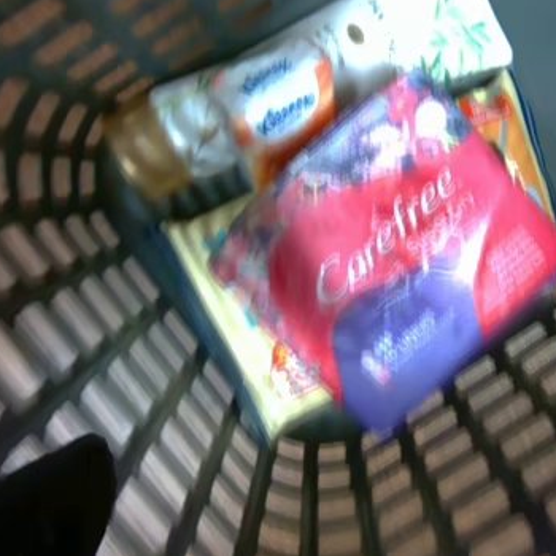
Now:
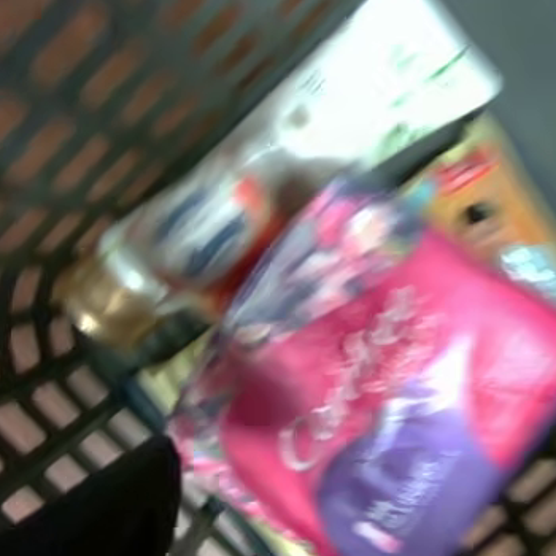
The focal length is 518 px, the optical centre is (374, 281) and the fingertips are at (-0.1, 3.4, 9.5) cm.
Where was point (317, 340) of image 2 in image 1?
[368, 198]
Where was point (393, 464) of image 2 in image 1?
[405, 312]
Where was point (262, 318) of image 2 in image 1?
[326, 169]
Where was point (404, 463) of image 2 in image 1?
[414, 312]
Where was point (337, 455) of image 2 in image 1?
[360, 296]
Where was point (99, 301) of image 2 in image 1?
[143, 148]
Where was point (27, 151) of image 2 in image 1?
out of view
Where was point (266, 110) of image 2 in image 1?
[330, 16]
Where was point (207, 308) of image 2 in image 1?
[254, 172]
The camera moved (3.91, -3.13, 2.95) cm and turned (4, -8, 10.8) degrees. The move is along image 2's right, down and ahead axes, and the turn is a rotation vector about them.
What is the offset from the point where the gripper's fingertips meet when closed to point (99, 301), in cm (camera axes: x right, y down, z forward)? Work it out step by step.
In image 1: (143, 148)
Lens distortion: small
With the camera's turn undone = (143, 148) rotated by (-4, 8, -10.8) degrees = (211, 228)
Disparity in x = 211 - 99 = 112 px
Pixels from centre = 211 - 374 = -163 px
Depth = (focal length × move right - pixels from centre × move ahead) / disparity = (518 × 3.91 - (-163) × 2.95) / 112 = (2025.38 - (-480.85)) / 112 = 2506.23 / 112 = 22.4 cm
Right of the camera = (x - centre x) × depth / focal length = (99 - 374) × 22.4 / 518 = -11.9 cm
Down from the camera = (y - centre y) × depth / focal length = (301 - 281) × 22.4 / 518 = 0.9 cm
From the fingertips = (right, down, depth) - fingertips = (-11.9, 0.9, 22.4) - (-0.1, 3.4, 9.5) = (-11.8, -2.5, 12.9) cm
Would the fingertips close on that exact spot? no
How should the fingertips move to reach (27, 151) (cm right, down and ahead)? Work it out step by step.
In image 1: out of view, so can't triangulate
Depth ≈ 16.7 cm
Right of the camera = (x - centre x) × depth / focal length = (27 - 374) × 16.7 / 518 = -11.2 cm
Down from the camera = (y - centre y) × depth / focal length = (151 - 281) × 16.7 / 518 = -4.2 cm
From the fingertips = (right, down, depth) - fingertips = (-11.2, -4.2, 16.7) - (-0.1, 3.4, 9.5) = (-11.1, -7.6, 7.2) cm
Would the fingertips close on that exact spot? no
